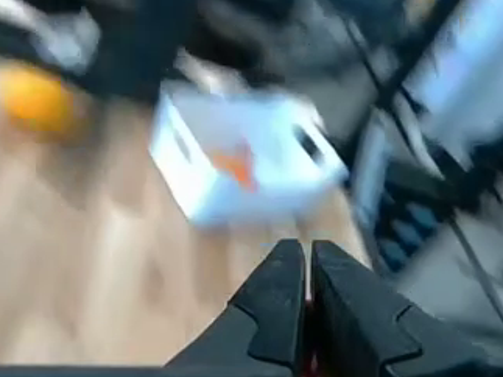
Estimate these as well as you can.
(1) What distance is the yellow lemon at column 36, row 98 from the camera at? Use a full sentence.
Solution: The scene depth at the yellow lemon at column 36, row 98 is 516mm.
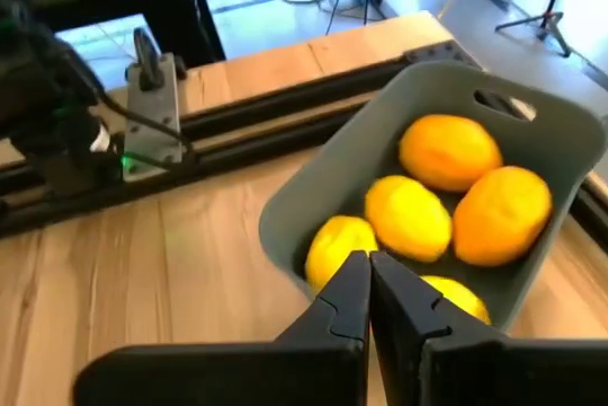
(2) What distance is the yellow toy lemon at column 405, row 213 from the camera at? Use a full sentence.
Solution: The scene depth at the yellow toy lemon at column 405, row 213 is 233mm.
